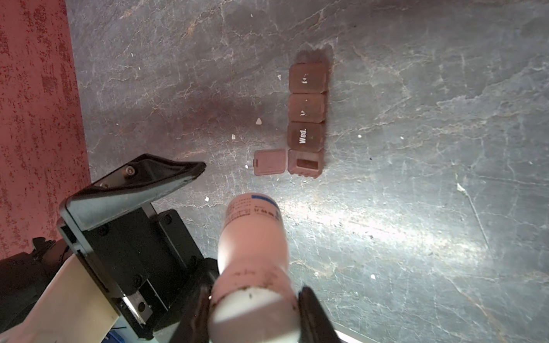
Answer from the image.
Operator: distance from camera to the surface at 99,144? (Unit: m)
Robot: Approx. 0.562 m
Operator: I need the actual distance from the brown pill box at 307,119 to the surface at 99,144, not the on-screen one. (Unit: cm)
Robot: Approx. 51.9 cm
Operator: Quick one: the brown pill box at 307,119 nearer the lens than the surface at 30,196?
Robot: Yep
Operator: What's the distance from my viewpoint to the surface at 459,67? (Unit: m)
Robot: Approx. 0.231 m
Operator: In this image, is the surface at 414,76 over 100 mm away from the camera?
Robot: Yep
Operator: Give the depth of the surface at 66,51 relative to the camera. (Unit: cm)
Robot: Approx. 58.3 cm
